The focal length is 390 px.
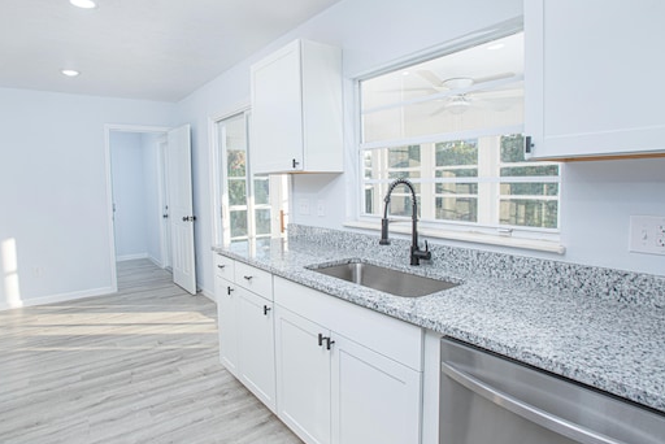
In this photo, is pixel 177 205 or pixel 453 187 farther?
pixel 177 205

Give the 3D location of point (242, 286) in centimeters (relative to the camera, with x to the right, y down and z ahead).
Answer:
(-55, 39, 237)

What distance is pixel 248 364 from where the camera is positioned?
94.2 inches

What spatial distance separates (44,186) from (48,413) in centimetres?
296

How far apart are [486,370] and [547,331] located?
20 cm

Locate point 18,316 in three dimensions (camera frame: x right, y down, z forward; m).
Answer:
(-3.27, 0.98, 3.93)

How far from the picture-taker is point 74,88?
13.6 ft

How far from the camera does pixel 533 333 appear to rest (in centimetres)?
113

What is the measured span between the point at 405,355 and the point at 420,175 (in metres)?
1.13

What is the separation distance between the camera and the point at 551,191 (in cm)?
169

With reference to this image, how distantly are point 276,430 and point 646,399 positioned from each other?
180cm

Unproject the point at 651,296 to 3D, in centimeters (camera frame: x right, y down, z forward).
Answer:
(102, 24, 135)

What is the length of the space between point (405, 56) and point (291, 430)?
2074 mm

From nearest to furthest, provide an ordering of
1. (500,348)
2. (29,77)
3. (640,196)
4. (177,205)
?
(500,348) < (640,196) < (29,77) < (177,205)

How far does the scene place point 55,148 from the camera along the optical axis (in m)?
4.29

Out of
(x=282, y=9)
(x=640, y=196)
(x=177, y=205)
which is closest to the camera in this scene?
(x=640, y=196)

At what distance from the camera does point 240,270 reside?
7.75 feet

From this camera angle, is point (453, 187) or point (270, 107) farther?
point (270, 107)

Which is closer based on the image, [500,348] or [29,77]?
[500,348]

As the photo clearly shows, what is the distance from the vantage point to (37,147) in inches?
164

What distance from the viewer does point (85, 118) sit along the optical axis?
4442mm

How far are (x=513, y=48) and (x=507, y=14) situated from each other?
6.1 inches

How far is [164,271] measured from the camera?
584 centimetres
